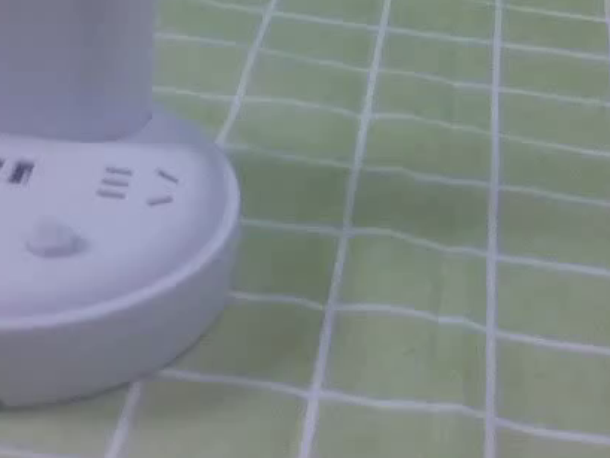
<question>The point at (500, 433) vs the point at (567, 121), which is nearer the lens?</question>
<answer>The point at (500, 433)</answer>
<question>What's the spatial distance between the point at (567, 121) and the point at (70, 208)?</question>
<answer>20.5 cm</answer>
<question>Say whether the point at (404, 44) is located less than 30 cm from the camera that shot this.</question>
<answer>No</answer>
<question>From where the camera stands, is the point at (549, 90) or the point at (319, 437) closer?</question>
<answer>The point at (319, 437)</answer>
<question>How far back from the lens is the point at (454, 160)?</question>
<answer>45.8 cm</answer>
